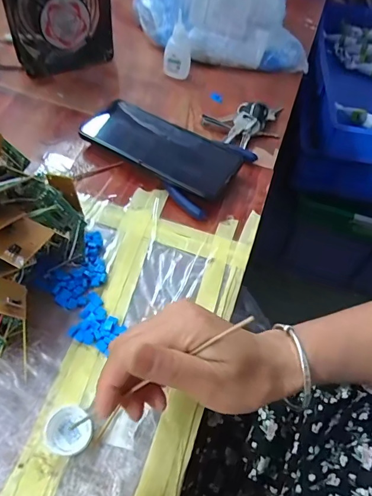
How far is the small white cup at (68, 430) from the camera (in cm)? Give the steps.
Edge pixels: (68, 405), (68, 456)
Physical size parallel to the image plane ≈ 3.6 cm
Size in the image = 456 − 405 = 51 px
Focal length ≈ 390 px
Distance = focal length × physical size ÷ size in the image = 390 × 3.6 ÷ 51 = 27.5 cm
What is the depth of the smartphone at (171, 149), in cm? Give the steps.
Edge pixels: (97, 114), (229, 180)
Physical size parallel to the image plane ≈ 16.4 cm
Size in the image = √((229 − 97)² + (180 − 114)²) = 148 px
Distance = focal length × physical size ÷ size in the image = 390 × 16.4 ÷ 148 = 43.2 cm
